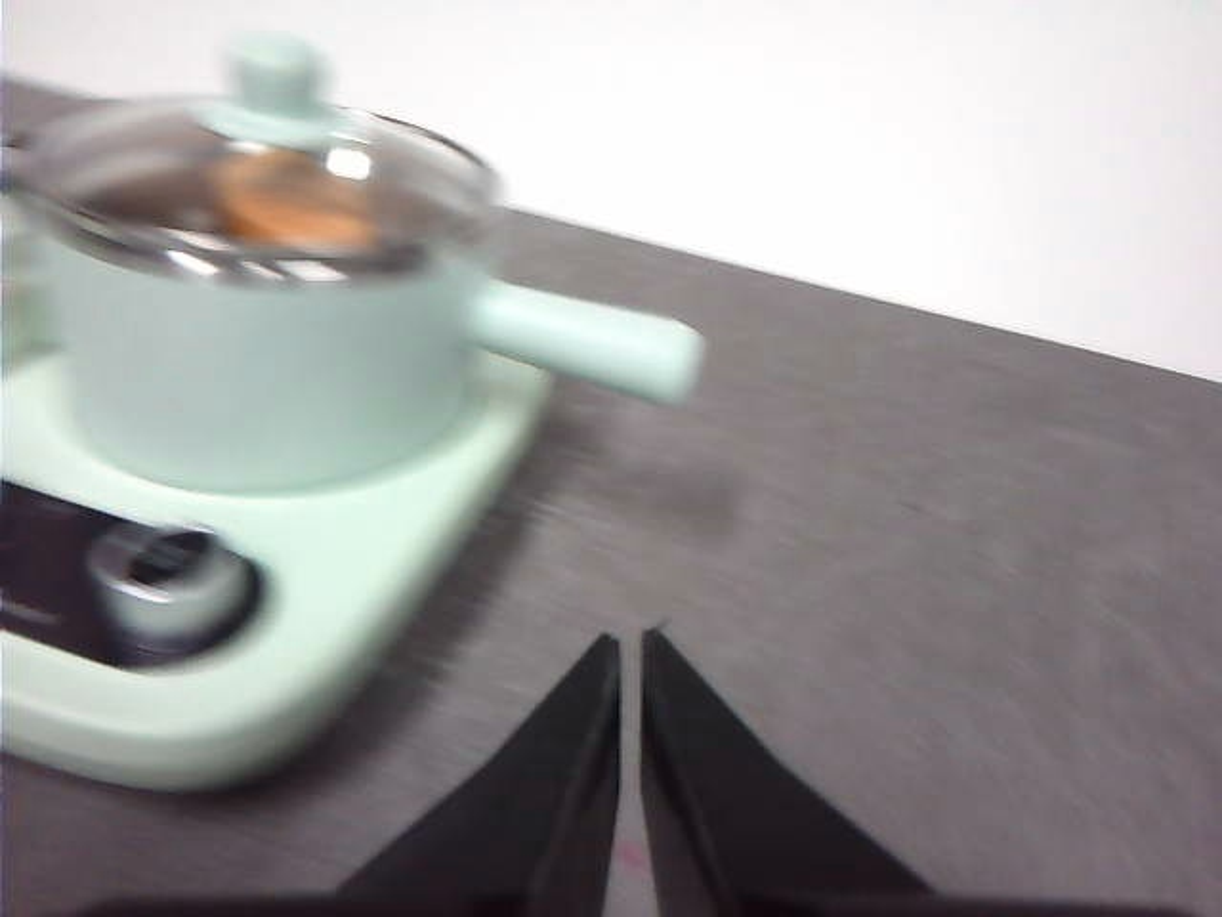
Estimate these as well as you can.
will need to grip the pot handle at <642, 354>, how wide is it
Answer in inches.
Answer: ~1.0 inches
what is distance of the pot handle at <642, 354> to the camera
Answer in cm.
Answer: ~30.6 centimeters
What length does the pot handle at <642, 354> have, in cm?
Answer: ~8.4 centimeters
